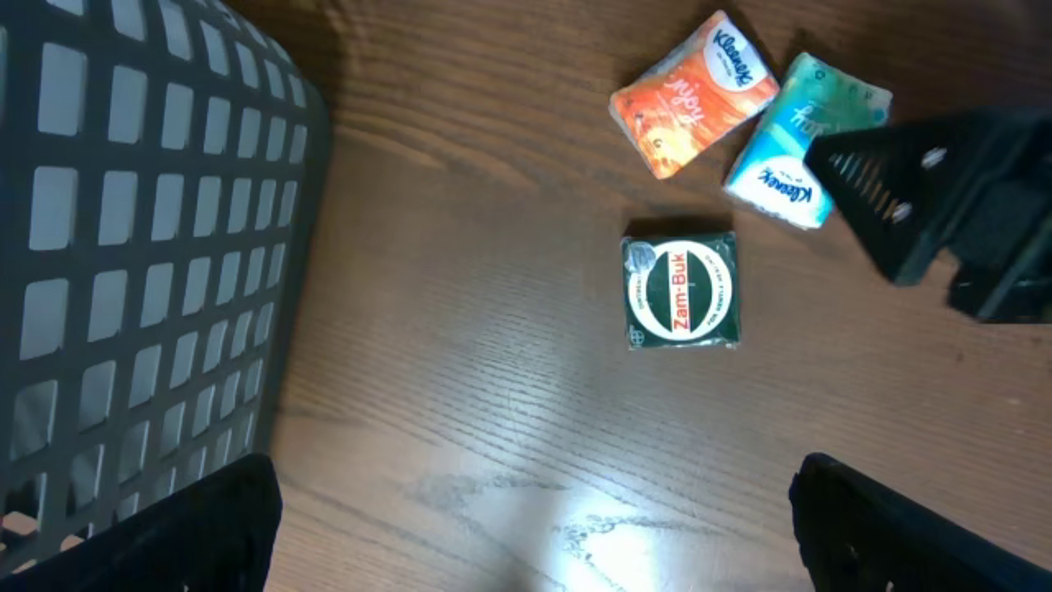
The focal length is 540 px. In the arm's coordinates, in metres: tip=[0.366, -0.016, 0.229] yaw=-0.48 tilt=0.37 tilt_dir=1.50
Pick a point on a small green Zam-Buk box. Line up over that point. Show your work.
Small green Zam-Buk box: at (681, 270)
Going straight down, the gripper lands at: (587, 305)
Error right in the picture ~ 0.053 m
Error up in the picture ~ 0.024 m
Picture right, in the arm's axes = (cos(yaw), sin(yaw)) = (cos(-0.48), sin(-0.48)) = (0.887, -0.462)
Picture up, in the arm's axes = (-sin(yaw), cos(yaw)) = (0.462, 0.887)
Move = error right * picture right + error up * picture up = 0.053 * (0.887, -0.462) + 0.024 * (0.462, 0.887) = (0.058, -0.003) m
New position = tip + move = (0.366, -0.016) + (0.058, -0.003) = (0.424, -0.019) m
Distance to move = sqrt(0.058**2 + (-0.003)**2) = 0.058 m
Lined up already (within 0.02 m)? 0.058 >= 0.02, so no
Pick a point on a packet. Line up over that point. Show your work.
Packet: at (827, 104)
Going straight down, the gripper lands at: (587, 305)
Error right in the picture ~ 0.118 m
Error up in the picture ~ 0.109 m
Picture right, in the arm's axes = (cos(yaw), sin(yaw)) = (cos(-0.48), sin(-0.48)) = (0.887, -0.462)
Picture up, in the arm's axes = (-sin(yaw), cos(yaw)) = (0.462, 0.887)
Move = error right * picture right + error up * picture up = 0.118 * (0.887, -0.462) + 0.109 * (0.462, 0.887) = (0.155, 0.042) m
New position = tip + move = (0.366, -0.016) + (0.155, 0.042) = (0.521, 0.026) m
Distance to move = sqrt(0.155**2 + 0.042**2) = 0.161 m
Lined up already (within 0.02 m)? 0.161 >= 0.02, so no
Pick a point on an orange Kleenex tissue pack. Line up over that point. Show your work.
Orange Kleenex tissue pack: at (710, 84)
Going straight down, the gripper lands at: (587, 305)
Error right in the picture ~ 0.062 m
Error up in the picture ~ 0.120 m
Picture right, in the arm's axes = (cos(yaw), sin(yaw)) = (cos(-0.48), sin(-0.48)) = (0.887, -0.462)
Picture up, in the arm's axes = (-sin(yaw), cos(yaw)) = (0.462, 0.887)
Move = error right * picture right + error up * picture up = 0.062 * (0.887, -0.462) + 0.120 * (0.462, 0.887) = (0.110, 0.078) m
New position = tip + move = (0.366, -0.016) + (0.110, 0.078) = (0.476, 0.062) m
Distance to move = sqrt(0.110**2 + 0.078**2) = 0.135 m
Lined up already (within 0.02 m)? 0.135 >= 0.02, so no
